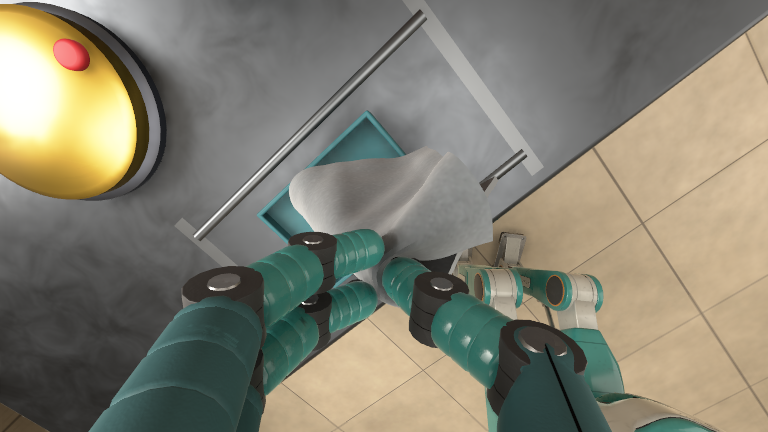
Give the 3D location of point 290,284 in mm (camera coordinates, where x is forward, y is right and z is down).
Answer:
(85, -26, 19)

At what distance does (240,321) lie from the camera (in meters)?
0.064

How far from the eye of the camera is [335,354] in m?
1.412

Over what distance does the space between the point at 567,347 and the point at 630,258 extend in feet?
4.993

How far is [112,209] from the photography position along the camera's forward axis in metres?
0.371

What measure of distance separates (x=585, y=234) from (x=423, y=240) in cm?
134.9

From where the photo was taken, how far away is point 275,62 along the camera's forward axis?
0.319 meters

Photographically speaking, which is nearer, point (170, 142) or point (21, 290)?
point (170, 142)

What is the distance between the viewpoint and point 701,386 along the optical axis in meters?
1.473

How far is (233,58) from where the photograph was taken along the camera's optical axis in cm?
31.8

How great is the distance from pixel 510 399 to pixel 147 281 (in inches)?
18.74

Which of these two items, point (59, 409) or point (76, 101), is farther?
point (59, 409)

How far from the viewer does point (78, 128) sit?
30.3cm

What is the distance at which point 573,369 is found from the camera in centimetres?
7.0

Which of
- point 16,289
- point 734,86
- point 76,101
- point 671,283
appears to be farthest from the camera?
point 671,283

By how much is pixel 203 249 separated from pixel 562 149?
44.3 cm

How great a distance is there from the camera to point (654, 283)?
4.242 feet

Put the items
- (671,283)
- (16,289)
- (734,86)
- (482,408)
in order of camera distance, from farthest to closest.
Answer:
(482,408), (671,283), (734,86), (16,289)

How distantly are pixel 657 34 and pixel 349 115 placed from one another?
321mm

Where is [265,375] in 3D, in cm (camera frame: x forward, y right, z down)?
(8.5, -3.2, 4.4)

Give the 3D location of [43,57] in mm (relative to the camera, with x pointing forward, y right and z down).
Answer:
(283, -311, -145)

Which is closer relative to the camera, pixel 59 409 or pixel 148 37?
pixel 148 37

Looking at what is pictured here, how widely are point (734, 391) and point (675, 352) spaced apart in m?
0.422
